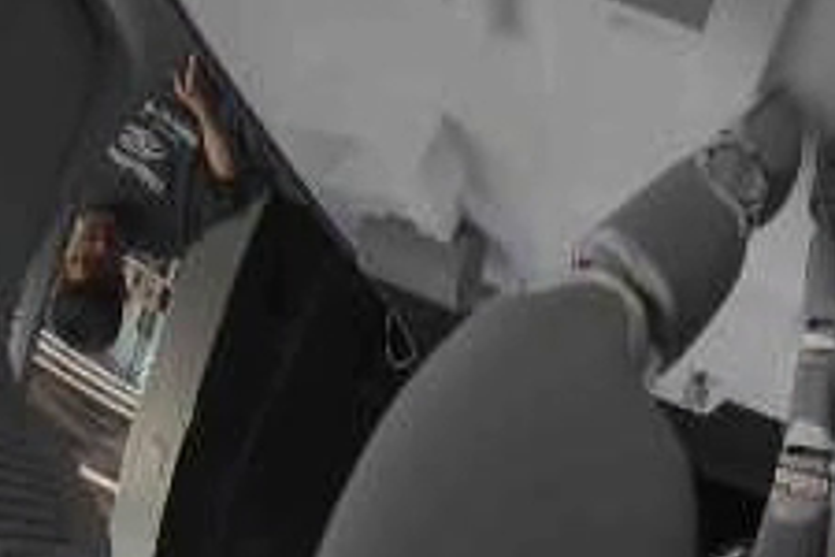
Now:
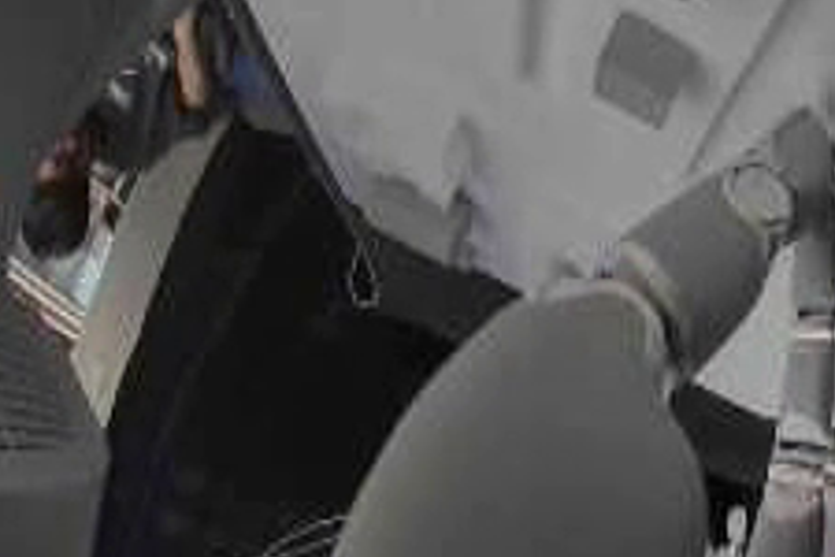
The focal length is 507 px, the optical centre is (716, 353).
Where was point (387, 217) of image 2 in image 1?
[386, 261]
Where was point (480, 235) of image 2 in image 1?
[497, 273]
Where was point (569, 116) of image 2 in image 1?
[571, 86]
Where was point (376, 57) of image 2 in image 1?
[336, 62]
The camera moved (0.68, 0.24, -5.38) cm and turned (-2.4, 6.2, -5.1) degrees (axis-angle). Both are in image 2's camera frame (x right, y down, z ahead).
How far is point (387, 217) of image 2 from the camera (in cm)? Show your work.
Match in image 1: (386, 261)
Lens distortion: too large to triangulate
Estimated depth ≈ 24.3 cm
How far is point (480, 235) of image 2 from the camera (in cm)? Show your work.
Match in image 1: (497, 273)
Lens distortion: too large to triangulate
Estimated depth ≈ 29.4 cm
